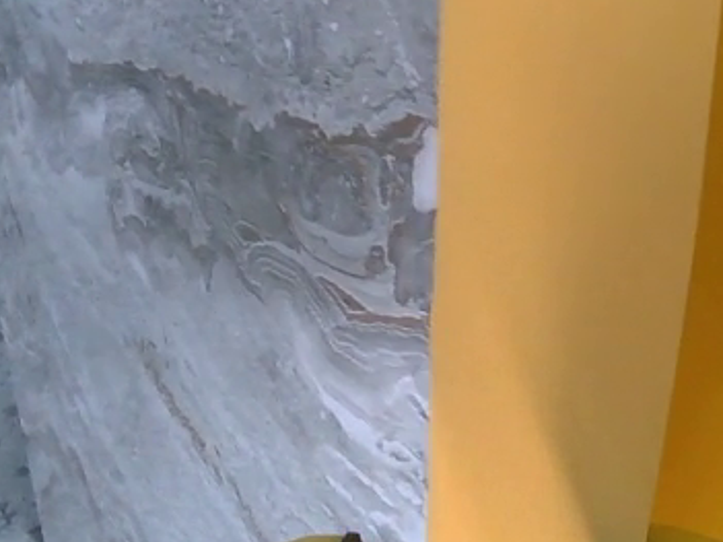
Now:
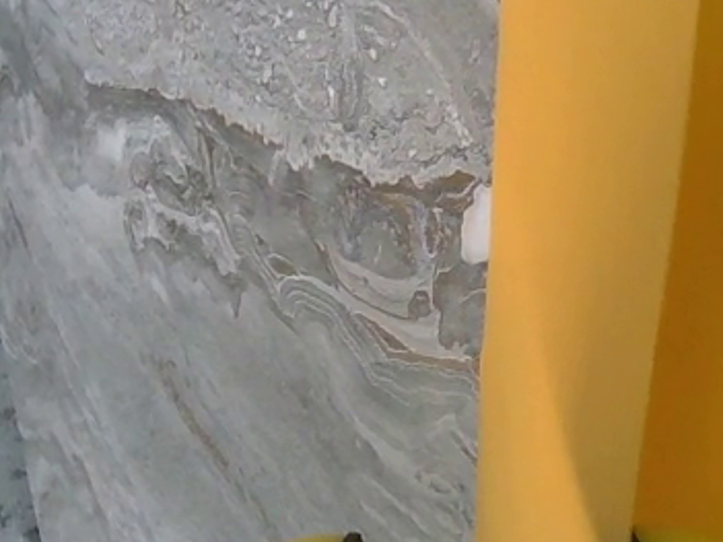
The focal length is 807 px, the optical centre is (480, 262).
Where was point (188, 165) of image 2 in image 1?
[161, 137]
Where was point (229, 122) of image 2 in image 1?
[196, 87]
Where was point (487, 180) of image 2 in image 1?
[434, 121]
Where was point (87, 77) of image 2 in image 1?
[70, 56]
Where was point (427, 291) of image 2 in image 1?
[382, 246]
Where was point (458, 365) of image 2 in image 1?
[413, 323]
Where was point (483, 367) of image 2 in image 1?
[433, 326]
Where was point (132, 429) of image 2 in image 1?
[119, 416]
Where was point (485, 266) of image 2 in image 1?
[434, 214]
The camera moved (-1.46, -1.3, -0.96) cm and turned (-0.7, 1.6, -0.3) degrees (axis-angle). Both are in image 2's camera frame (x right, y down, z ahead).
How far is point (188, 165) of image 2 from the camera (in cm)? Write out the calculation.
Same point in image 1: (161, 137)
Lens distortion: small
Corrected for the turn = (161, 137) rotated by (0.7, -1.6, 0.3) degrees = (135, 124)
Disparity in x = 135 - 188 = -53 px
Pixels from centre = 135 - 480 = -345 px
Depth = (focal length * move right - pixels from centre * move ahead) / disparity = (807 * (-1.46) - (-345) * (-0.96)) / (-53) = (-1178.22 - 331.2) / (-53) = -1509.42 / (-53) = 28.5 cm
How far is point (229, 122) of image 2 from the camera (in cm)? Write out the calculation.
Same point in image 1: (196, 87)
Lens distortion: small
Corrected for the turn = (196, 87) rotated by (0.7, -1.6, 0.3) degrees = (171, 73)
Disparity in x = 171 - 229 = -58 px
Pixels from centre = 171 - 480 = -309 px
Depth = (focal length * move right - pixels from centre * move ahead) / disparity = (807 * (-1.46) - (-309) * (-0.96)) / (-58) = (-1178.22 - 296.64) / (-58) = -1474.86 / (-58) = 25.4 cm
